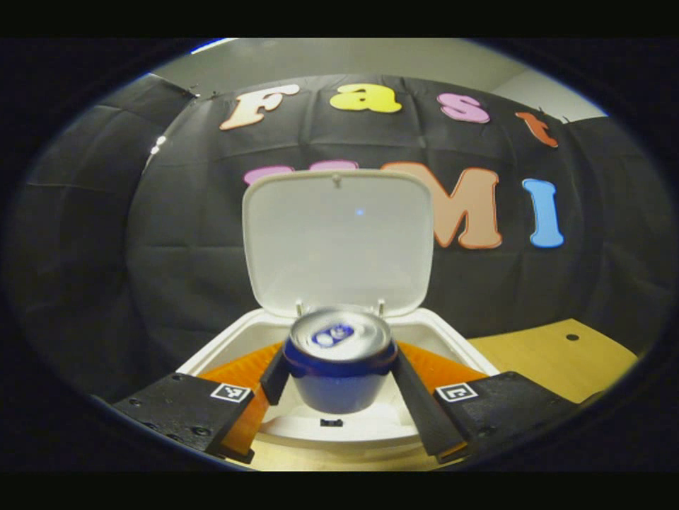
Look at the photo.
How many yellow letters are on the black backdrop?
There is one yellow letter on the backdrop.
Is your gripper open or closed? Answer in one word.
Closed
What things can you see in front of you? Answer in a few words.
A blue and silver can, a white lidded bin, colorful letters, a black backdrop and a wooden table.
Of the two, the spot at pixel x=216, y=158 and the spot at pixel x=392, y=278, which is closest to the camera? Answer in a sentence.
The spot at pixel x=392, y=278 is in front.
Which is the closer of the two, the open bin at pixel x=456, y=340 or the spot at pixel x=501, y=241? Answer in a sentence.
The open bin at pixel x=456, y=340 is nearer the lens.
what is distance of the spot at pixel x=165, y=293 to the camera
(in cm) Tell me briefly.
About 59.8 centimeters from the camera.
What's the extra depth of the spot at pixel x=296, y=183 beyond the can at pixel x=340, y=358 in cm? Answer in a sentence.
It's 10.6 centimeters deeper.
